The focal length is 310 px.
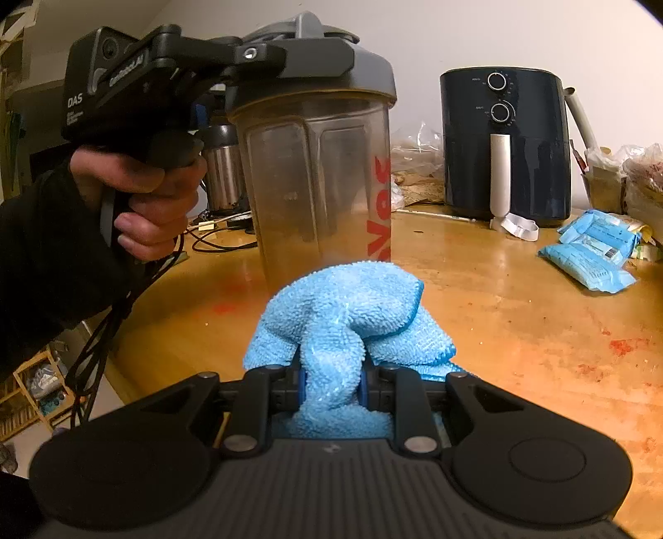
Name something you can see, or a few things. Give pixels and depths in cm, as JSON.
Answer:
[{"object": "steel cup", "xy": [222, 174], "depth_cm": 76.8}, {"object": "container", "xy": [315, 183], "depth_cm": 13.9}, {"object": "stained wooden table", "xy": [518, 324], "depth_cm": 20.6}, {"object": "folded blue microfibre cloth", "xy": [344, 307], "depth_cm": 10.4}, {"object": "black air fryer", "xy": [504, 145], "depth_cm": 38.7}]

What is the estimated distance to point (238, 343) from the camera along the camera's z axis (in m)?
0.23

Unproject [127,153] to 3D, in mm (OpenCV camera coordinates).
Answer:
(-125, -77, 148)

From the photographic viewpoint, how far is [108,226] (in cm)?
17.4

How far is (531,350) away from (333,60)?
8.11 inches

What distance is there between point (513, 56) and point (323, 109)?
3.138 feet

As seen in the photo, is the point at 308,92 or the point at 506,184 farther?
the point at 506,184

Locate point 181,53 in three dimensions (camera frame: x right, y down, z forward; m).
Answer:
(-0.051, -0.078, 0.075)

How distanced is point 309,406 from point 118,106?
0.15 metres

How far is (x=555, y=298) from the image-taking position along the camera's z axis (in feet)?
0.76

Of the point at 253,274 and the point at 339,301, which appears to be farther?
the point at 253,274

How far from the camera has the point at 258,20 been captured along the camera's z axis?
106.3cm

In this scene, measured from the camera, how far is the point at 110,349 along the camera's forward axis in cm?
22.4

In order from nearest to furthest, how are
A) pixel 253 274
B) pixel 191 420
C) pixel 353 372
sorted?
pixel 191 420 → pixel 353 372 → pixel 253 274

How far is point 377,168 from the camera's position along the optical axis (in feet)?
0.48

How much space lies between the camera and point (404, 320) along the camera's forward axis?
104 mm

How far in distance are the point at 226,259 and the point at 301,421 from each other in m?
0.37

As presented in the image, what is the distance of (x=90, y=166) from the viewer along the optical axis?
14.2 cm
